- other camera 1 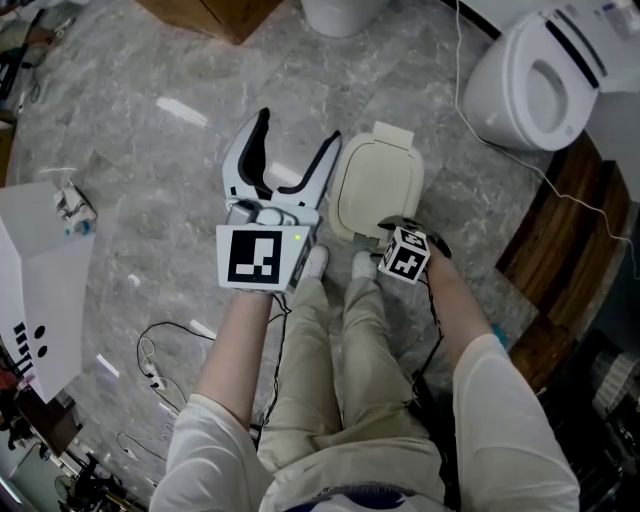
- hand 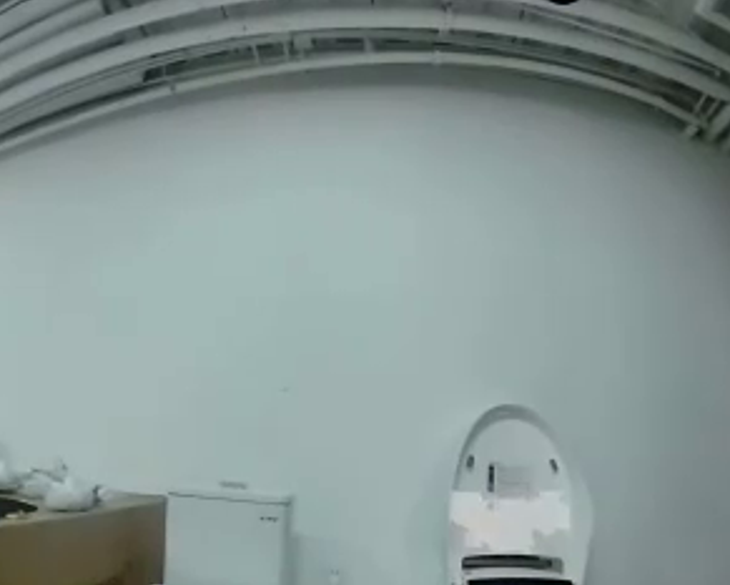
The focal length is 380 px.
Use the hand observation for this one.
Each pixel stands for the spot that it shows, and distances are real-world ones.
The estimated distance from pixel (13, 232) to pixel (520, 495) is 2.42 metres.
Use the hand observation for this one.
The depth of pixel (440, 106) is 1.72 metres.
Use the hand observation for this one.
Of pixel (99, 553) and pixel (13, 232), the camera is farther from pixel (13, 232).
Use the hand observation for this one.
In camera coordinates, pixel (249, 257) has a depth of 1.36 metres.
